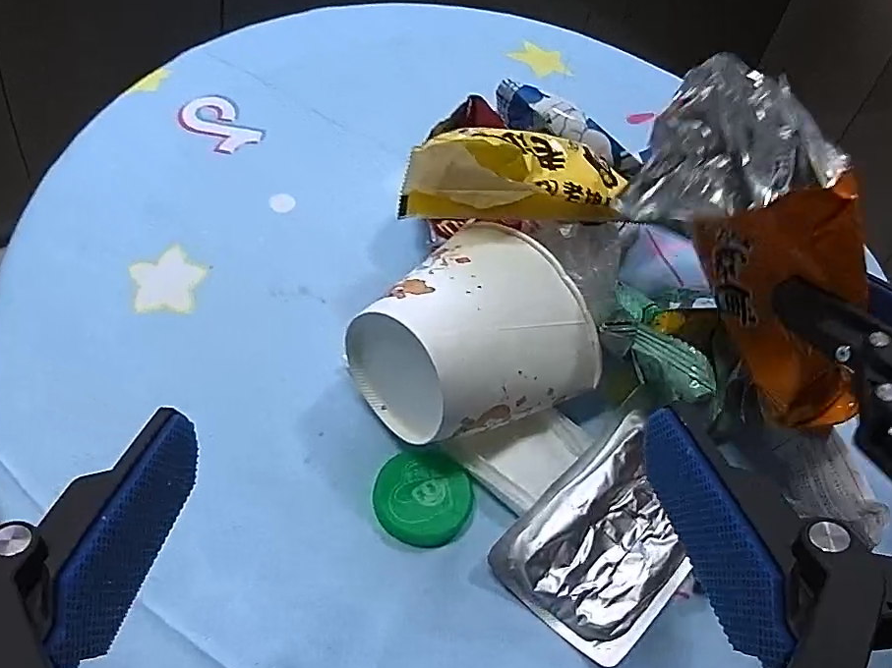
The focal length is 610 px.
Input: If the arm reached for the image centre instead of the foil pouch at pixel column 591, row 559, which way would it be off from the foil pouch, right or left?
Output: Left
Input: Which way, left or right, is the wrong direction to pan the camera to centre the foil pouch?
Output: Left
